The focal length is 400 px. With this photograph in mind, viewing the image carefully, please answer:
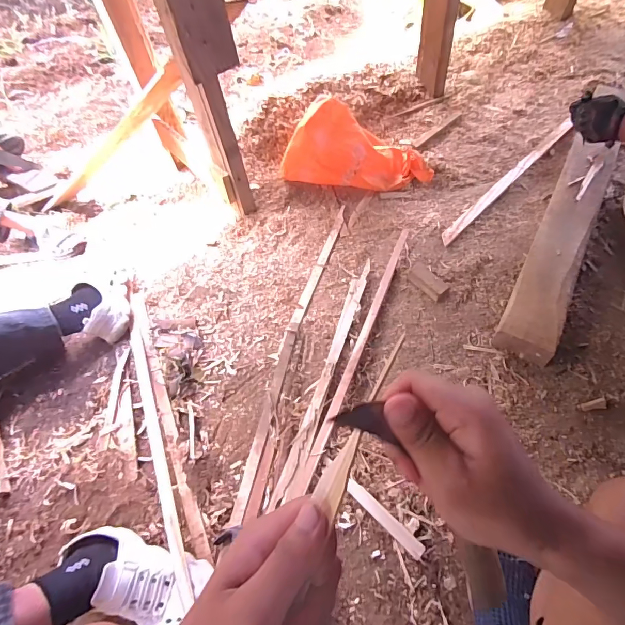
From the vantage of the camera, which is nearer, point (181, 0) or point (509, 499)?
point (509, 499)

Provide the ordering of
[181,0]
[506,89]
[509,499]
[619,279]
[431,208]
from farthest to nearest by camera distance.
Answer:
[506,89], [431,208], [619,279], [181,0], [509,499]

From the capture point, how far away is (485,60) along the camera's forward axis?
5.165 feet

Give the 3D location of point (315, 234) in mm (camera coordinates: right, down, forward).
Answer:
(12, -224, 1149)

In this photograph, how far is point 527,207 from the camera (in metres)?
1.119

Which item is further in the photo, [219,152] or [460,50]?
[460,50]

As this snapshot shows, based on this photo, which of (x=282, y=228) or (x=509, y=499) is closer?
(x=509, y=499)

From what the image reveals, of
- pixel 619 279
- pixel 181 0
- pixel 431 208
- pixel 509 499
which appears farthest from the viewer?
pixel 431 208

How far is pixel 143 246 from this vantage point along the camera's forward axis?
4.532 ft

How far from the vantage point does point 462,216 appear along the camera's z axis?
3.662 ft

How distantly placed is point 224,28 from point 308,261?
0.544 meters

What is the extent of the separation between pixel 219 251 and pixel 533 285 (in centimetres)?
84.4

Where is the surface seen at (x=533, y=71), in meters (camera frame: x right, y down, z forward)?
(0.890, -0.971, 1.520)

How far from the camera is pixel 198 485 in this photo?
784 millimetres

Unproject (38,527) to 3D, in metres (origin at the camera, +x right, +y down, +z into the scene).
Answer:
(-0.500, 0.395, 0.791)

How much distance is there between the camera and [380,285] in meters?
0.990

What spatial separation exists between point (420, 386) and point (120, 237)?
1519 millimetres

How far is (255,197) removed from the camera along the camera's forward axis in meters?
1.246

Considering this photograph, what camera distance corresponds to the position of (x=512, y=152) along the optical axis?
1274 mm

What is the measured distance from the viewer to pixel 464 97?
1476 mm

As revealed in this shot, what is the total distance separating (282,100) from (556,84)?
3.517 ft

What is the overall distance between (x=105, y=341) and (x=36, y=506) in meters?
0.384

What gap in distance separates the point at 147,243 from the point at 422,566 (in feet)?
3.994
